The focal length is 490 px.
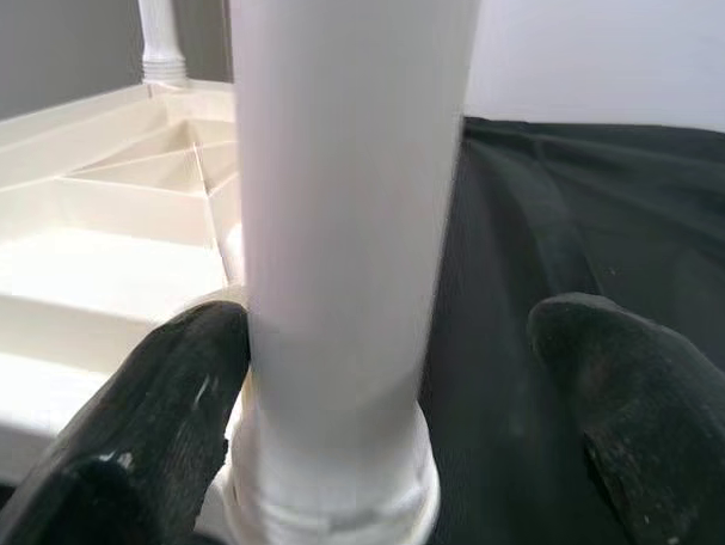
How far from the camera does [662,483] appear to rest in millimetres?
63

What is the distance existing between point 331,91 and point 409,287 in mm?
33

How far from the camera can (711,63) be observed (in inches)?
18.45

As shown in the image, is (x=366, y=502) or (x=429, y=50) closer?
(x=429, y=50)

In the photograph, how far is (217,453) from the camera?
7.4 centimetres

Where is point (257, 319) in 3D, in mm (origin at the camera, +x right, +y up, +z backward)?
(-19, -8, -85)

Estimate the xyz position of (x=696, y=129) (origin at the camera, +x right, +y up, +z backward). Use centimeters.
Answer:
(33.7, 14.4, -48.9)

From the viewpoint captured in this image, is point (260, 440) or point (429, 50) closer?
point (429, 50)

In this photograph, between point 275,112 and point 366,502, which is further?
point 366,502

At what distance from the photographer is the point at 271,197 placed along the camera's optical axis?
73mm

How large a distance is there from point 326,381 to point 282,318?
14 millimetres

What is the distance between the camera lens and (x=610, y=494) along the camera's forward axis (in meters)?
0.072

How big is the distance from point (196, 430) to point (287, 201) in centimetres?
3.5

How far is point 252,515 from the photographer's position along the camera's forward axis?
9.2 centimetres

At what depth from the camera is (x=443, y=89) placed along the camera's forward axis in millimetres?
67

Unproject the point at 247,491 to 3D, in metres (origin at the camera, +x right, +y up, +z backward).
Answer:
(-0.022, -0.043, -0.094)

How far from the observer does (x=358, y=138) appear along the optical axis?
0.066 m

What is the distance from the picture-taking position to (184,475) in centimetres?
6.4

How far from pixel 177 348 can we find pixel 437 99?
52mm

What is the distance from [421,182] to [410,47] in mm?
18

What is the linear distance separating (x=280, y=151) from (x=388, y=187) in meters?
0.016
